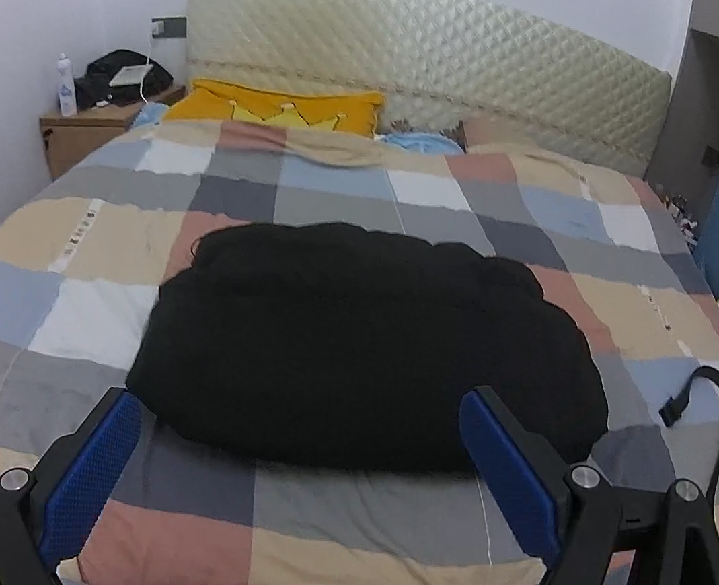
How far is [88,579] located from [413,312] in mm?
434

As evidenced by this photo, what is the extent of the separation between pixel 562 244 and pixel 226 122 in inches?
35.90

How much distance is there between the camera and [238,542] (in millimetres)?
337

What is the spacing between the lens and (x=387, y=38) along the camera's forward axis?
1139 millimetres

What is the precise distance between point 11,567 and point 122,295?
0.590 metres

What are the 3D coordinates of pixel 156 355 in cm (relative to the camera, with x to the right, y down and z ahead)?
(-19.3, 6.2, 36.0)

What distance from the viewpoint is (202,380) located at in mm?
355

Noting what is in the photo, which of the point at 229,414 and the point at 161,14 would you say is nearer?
the point at 229,414

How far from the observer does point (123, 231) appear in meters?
0.669

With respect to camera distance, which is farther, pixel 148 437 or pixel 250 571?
pixel 148 437

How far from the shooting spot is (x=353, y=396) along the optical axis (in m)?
0.372

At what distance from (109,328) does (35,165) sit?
110.7 centimetres

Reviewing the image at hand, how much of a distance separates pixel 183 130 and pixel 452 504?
1.053 meters

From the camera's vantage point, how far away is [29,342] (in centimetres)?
44.0

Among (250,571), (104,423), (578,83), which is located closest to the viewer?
(104,423)

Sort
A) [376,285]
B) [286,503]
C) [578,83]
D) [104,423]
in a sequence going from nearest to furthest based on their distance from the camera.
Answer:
[104,423] < [286,503] < [376,285] < [578,83]

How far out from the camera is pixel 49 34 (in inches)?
36.46

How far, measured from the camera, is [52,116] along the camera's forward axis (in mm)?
1043

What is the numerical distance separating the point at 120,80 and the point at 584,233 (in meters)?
1.593

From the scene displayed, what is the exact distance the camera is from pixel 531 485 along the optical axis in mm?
76

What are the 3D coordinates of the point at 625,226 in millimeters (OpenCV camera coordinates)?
(777, -175, 1003)

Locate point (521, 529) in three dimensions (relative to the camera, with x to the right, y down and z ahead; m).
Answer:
(0.038, 0.052, 0.076)

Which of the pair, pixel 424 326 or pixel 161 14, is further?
pixel 161 14
